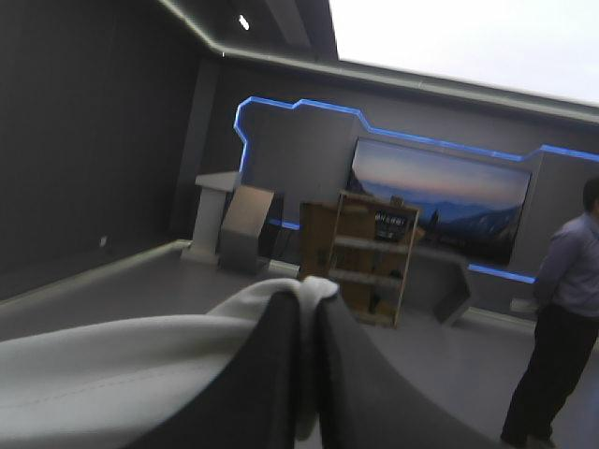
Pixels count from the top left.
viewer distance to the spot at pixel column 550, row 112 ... 4255 millimeters
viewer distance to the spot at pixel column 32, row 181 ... 3242 millimeters
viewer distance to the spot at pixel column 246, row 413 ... 68 millimeters
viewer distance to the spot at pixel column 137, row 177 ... 4579 millimeters
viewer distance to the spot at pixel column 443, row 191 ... 4577 millimeters
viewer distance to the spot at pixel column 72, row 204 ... 3743 millimeters
